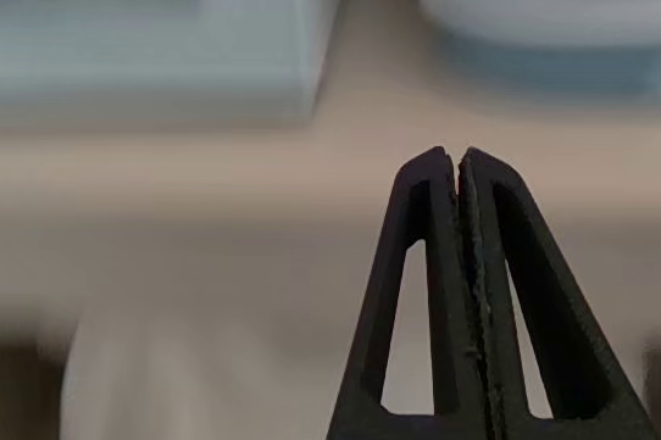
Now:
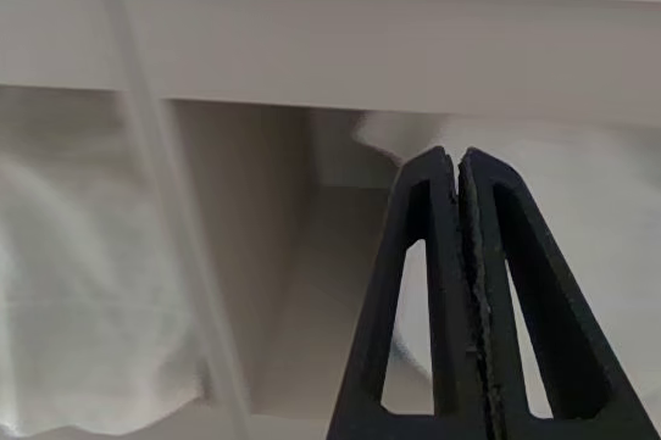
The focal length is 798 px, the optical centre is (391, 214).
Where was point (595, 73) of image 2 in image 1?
[112, 278]
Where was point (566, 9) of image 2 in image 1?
[59, 222]
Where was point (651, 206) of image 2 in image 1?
[297, 391]
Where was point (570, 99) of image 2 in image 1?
[101, 302]
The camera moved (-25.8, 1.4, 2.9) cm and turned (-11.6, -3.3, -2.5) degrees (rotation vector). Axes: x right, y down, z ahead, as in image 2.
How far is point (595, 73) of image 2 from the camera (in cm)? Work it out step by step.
Match in image 1: (112, 278)
Lens distortion: small
Corrected for the turn = (112, 278) rotated by (11.6, 3.3, 2.5) degrees = (162, 105)
Parallax in x = 162 - 595 = -433 px
Pixels from centre = 162 - 391 = -229 px
Depth = (focal length · move right - pixels from centre · move ahead) / parallax = (798 · (-25.8) - (-229) · 2.9) / (-433) = (-20588.4 - (-664.1)) / (-433) = -19924.3 / (-433) = 46.0 cm
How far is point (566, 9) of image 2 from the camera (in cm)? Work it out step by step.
Match in image 1: (59, 222)
Lens distortion: small
Corrected for the turn = (59, 222) rotated by (11.6, 3.3, 2.5) degrees = (109, 47)
Parallax in x = 109 - 566 = -457 px
Pixels from centre = 109 - 391 = -282 px
Depth = (focal length · move right - pixels from centre · move ahead) / parallax = (798 · (-25.8) - (-282) · 2.9) / (-457) = (-20588.4 - (-817.8)) / (-457) = -19770.6 / (-457) = 43.3 cm
